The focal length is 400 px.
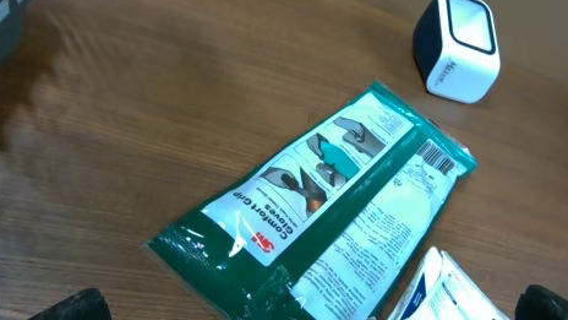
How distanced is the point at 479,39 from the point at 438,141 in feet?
0.557

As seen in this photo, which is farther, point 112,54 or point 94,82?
point 112,54

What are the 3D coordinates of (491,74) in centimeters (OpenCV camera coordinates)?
(25.2, -10.4, 46.5)

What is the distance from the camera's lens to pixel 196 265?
0.815ft

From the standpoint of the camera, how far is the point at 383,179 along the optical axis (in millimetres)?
341

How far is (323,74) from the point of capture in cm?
43.7

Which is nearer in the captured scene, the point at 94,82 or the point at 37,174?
the point at 37,174

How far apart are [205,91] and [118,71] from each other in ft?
0.232

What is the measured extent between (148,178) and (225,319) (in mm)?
112

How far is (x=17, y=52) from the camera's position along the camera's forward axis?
31.8 cm

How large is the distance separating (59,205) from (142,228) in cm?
5.1

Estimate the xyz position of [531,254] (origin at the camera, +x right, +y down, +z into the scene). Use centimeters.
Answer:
(24.0, 9.1, 36.3)

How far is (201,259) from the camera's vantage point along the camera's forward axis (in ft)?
0.822

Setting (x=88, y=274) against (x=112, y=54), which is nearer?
(x=88, y=274)

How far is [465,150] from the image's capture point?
0.400 m

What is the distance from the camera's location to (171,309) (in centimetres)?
23.4

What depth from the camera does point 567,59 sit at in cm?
63.1

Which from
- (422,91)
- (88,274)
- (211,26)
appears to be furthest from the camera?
(422,91)

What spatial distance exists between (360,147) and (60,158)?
0.233 m

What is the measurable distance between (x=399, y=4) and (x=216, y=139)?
1.350 ft

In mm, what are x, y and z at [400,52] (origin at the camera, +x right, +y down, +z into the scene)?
(159, -146, 530)

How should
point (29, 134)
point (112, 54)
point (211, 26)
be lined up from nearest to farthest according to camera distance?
point (29, 134) < point (112, 54) < point (211, 26)

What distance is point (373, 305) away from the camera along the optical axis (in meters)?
0.262
